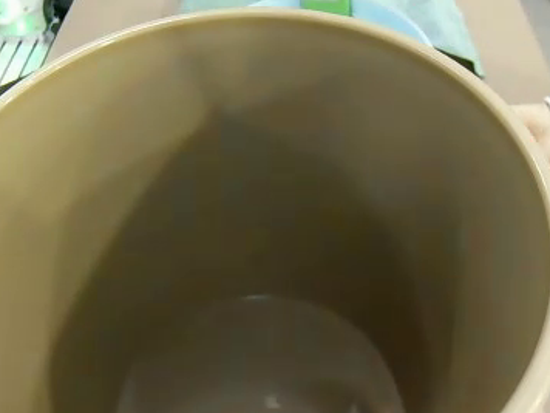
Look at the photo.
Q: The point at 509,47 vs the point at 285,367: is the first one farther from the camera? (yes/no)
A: yes
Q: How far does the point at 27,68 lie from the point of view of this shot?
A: That's 0.783m.
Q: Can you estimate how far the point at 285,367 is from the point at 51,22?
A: roughly 0.827m
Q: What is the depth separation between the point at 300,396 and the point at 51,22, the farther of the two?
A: My estimate is 0.660m.
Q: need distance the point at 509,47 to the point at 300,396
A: About 0.624m.
